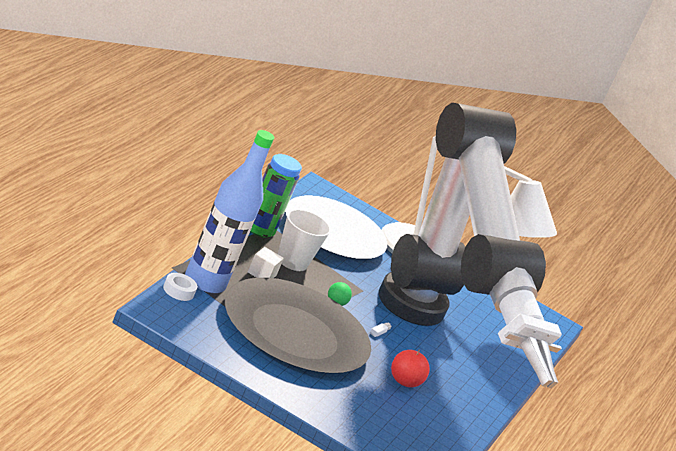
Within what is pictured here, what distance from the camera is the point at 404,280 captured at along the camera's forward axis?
144.19 inches

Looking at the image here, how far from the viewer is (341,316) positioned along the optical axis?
11.748ft

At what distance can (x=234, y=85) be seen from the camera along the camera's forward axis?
21.323 feet

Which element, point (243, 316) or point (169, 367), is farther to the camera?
point (169, 367)

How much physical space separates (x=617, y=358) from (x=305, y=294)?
97.78 inches

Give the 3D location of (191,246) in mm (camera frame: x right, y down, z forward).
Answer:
(-397, 56, 5534)

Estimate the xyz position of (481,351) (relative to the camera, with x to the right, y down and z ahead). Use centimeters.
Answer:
(25.9, 22.9, 369.2)

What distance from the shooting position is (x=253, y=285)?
3.553 m

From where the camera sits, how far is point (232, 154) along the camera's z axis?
6.084m

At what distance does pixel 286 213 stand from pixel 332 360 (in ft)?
1.458

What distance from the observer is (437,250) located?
3648 mm

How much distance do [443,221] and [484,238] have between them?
22.6cm

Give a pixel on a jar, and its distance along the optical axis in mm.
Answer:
[276,194], 3695 mm

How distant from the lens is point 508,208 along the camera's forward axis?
3489 mm

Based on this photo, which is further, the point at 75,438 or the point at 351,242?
the point at 75,438

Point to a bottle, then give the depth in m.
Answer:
(230, 220), 3.442 m

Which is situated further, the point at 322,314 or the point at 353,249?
the point at 353,249

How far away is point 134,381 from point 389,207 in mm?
1509

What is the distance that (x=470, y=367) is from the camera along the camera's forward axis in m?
3.629
